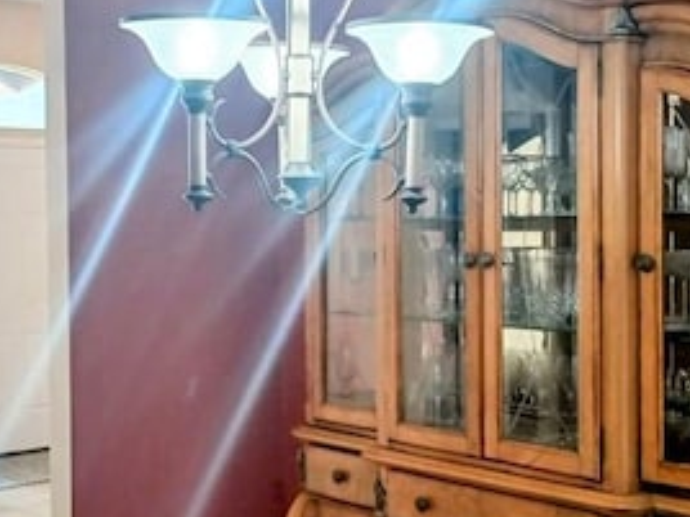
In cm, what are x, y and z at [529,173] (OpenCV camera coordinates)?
(45, -21, 312)

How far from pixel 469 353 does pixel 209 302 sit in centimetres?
131

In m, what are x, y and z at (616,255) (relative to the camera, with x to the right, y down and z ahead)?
(0.61, -0.01, 2.88)

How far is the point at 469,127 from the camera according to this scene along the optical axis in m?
3.19

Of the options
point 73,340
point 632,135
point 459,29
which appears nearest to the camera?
point 459,29

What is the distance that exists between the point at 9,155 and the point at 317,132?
16.9 ft

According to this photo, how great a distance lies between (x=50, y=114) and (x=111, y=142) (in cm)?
21

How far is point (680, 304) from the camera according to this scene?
288 centimetres

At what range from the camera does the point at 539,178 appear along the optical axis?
3.10 meters

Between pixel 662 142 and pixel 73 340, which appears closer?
pixel 662 142

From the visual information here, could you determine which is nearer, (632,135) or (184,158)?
(632,135)

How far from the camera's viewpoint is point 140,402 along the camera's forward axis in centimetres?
410

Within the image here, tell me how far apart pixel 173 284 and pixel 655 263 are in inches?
71.0

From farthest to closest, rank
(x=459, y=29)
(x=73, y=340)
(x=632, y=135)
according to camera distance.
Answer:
(x=73, y=340) > (x=632, y=135) > (x=459, y=29)

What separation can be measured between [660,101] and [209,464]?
2.11m

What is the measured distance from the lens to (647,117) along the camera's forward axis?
2850mm

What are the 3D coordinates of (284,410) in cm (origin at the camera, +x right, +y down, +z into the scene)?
(-21, 53, 446)

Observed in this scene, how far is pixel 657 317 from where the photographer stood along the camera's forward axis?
9.43ft

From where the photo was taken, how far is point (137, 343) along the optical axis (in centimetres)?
409

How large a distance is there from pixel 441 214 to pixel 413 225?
10cm

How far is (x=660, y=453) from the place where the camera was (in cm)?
287

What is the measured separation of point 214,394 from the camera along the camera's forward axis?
4.28 meters

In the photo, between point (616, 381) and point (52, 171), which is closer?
point (616, 381)
